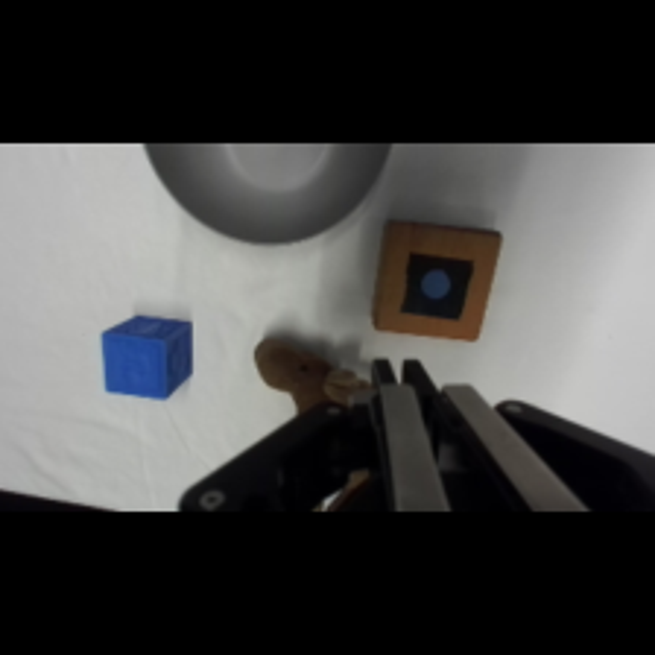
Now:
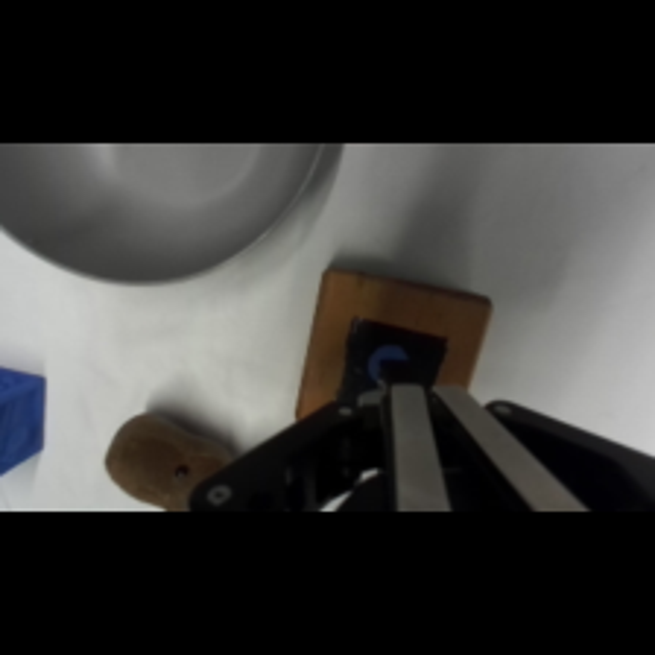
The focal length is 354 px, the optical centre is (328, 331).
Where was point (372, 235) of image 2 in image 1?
[415, 196]
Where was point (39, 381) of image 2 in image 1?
[188, 325]
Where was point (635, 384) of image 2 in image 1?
[608, 283]
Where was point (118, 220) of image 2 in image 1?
[244, 205]
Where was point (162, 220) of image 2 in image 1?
[270, 202]
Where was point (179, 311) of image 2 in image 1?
[283, 265]
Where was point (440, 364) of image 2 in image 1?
[469, 278]
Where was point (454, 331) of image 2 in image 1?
[478, 256]
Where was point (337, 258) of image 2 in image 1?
[391, 215]
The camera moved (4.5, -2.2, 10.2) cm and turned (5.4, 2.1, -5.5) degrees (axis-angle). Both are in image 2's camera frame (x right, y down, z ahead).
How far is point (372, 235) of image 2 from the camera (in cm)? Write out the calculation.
Same point in image 1: (415, 196)
Lens distortion: small
Corrected for the turn = (415, 196) rotated by (-5.4, -2.1, 5.5) degrees = (409, 242)
Parallax in x = 409 - 372 = 37 px
Pixels from centre = 409 - 328 = 81 px
Depth = (focal length * move right - pixels from centre * move ahead) / parallax = (354 * 4.5 - 81 * 10.2) / 37 = (1593 - 826.2) / 37 = 766.8 / 37 = 20.7 cm
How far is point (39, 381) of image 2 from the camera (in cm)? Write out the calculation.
Same point in image 1: (188, 325)
Lens distortion: small
Corrected for the turn = (188, 325) rotated by (-5.4, -2.1, 5.5) degrees = (172, 344)
Parallax in x = 172 - 39 = 133 px
Pixels from centre = 172 - 328 = -156 px
Depth = (focal length * move right - pixels from centre * move ahead) / parallax = (354 * 4.5 - (-156) * 10.2) / 133 = (1593 - (-1591.2)) / 133 = 3184.2 / 133 = 23.9 cm
